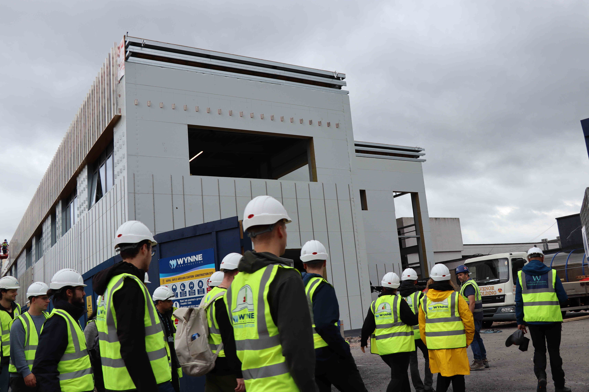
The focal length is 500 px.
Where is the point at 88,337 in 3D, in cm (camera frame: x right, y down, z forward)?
(-269, 185, 652)

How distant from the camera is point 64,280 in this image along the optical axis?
4586 millimetres

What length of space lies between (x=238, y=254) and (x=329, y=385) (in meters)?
1.71

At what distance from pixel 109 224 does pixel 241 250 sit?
1137cm

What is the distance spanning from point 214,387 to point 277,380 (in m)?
2.21

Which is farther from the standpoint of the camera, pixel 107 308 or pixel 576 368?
pixel 576 368

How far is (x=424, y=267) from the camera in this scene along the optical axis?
27031 millimetres

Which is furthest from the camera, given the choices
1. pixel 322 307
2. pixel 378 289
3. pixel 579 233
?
pixel 579 233

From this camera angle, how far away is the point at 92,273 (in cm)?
1292

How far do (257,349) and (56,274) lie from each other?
294cm

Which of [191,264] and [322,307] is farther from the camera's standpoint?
[191,264]

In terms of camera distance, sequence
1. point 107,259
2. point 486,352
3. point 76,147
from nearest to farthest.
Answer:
point 486,352, point 107,259, point 76,147

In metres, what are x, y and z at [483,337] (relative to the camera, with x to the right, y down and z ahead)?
(5.92, 4.44, 15.62)

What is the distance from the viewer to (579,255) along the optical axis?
2041cm

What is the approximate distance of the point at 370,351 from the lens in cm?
1362

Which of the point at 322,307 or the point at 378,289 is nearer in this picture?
the point at 322,307

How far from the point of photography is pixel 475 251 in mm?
43594

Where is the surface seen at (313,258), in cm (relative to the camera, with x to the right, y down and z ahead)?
(19, 64, 511)

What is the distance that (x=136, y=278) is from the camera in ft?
11.1

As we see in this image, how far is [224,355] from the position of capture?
171 inches

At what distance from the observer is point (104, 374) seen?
352 cm

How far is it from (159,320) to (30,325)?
334cm

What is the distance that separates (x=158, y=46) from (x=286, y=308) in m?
16.8
